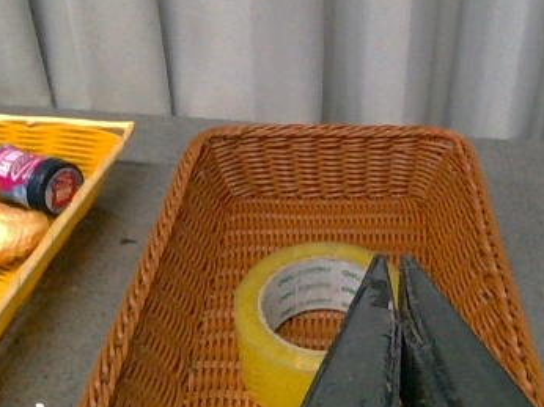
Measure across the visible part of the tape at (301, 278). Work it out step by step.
Actual span ≈ 10.4 cm
Edge pixels: (248, 389), (320, 242)
Apparent span = √((320 - 248)² + (389 - 242)²) = 164 px
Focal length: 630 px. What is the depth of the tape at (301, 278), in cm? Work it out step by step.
Depth = focal length × actual span / apparent span = 630 × 10.4 / 164 = 40.0 cm
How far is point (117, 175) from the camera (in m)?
0.62
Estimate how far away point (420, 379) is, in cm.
7.2
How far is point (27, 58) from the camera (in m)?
0.70
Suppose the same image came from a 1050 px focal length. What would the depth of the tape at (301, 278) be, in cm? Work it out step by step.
Depth = focal length × actual span / apparent span = 1050 × 10.4 / 164 = 66.6 cm
